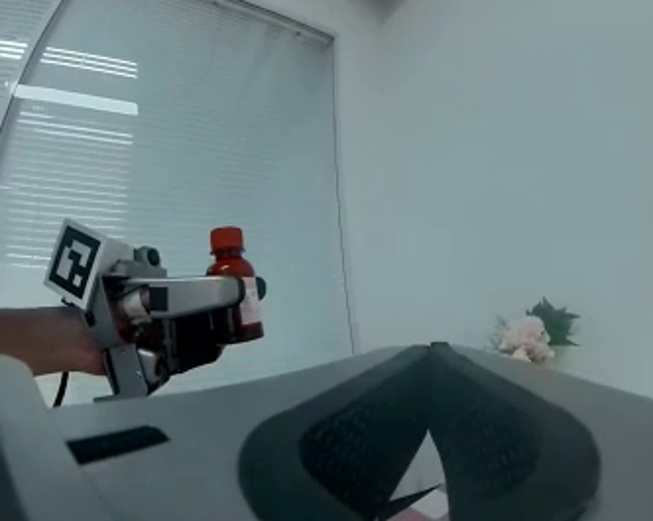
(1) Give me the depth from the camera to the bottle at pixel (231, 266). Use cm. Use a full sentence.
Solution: Seen from the camera, the bottle at pixel (231, 266) lies at a depth of 27.8 cm.
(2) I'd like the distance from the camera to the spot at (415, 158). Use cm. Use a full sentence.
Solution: The distance from the camera to the spot at (415, 158) is 106.3 cm.
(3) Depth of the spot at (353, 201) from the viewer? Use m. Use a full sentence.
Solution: From the lens, the spot at (353, 201) is about 1.085 m away.
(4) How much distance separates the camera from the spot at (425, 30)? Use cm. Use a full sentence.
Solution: In this image, the depth of the spot at (425, 30) is roughly 97.0 cm.
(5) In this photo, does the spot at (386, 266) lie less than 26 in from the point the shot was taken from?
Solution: no
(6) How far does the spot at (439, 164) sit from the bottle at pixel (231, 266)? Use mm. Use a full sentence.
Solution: The distance of the bottle at pixel (231, 266) from the spot at (439, 164) is about 901 mm.
